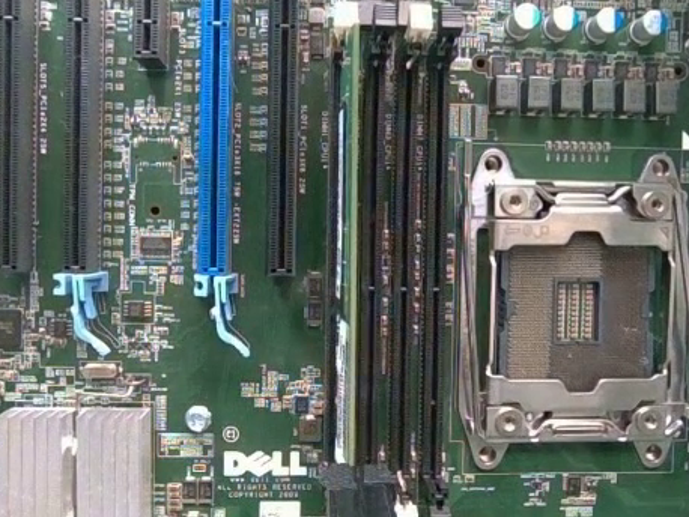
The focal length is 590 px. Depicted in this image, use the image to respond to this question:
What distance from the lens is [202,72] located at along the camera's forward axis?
17.8 centimetres

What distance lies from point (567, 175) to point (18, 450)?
193 millimetres

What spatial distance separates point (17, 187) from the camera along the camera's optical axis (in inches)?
6.84

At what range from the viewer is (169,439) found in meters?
0.187

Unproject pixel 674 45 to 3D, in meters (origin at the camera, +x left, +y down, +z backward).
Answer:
(-0.109, -0.071, -0.198)

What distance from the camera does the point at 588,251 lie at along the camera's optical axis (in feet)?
0.636

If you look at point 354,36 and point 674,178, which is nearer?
point 354,36

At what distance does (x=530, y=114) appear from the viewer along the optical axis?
19.3 centimetres

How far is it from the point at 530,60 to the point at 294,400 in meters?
0.134

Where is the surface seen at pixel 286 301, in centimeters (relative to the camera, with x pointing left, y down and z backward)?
(1.9, 1.4, -18.9)

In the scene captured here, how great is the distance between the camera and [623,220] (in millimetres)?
189

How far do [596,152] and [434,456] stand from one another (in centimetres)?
11.3

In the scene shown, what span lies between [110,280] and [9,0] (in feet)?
0.292

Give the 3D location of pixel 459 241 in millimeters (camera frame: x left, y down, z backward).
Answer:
(-37, -6, -193)

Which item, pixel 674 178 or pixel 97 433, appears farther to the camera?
pixel 674 178

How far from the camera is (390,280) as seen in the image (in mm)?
190

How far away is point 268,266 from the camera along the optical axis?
0.597 feet

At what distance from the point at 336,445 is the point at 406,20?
0.132m

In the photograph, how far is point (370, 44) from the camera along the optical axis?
7.13 inches

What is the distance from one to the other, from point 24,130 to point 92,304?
5.7 centimetres
